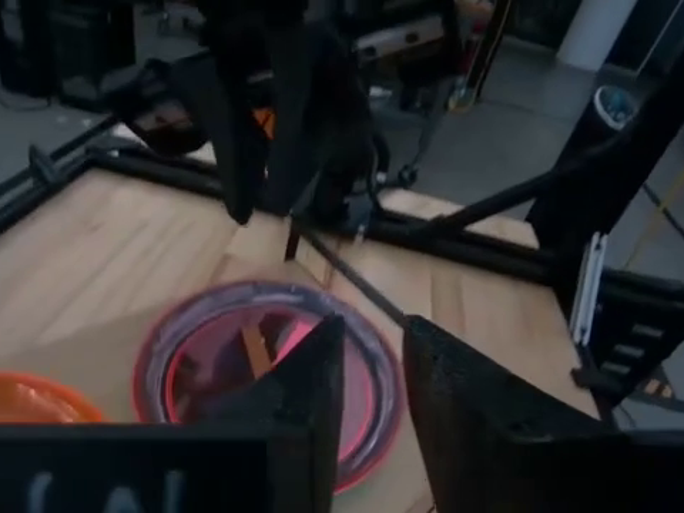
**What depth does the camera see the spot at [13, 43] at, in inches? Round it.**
105 inches

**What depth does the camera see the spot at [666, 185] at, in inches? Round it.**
139 inches

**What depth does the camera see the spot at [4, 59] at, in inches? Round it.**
107 inches

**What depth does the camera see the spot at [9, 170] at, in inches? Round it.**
87 inches

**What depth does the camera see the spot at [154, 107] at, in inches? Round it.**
10 inches

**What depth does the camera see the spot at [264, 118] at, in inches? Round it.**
9 inches

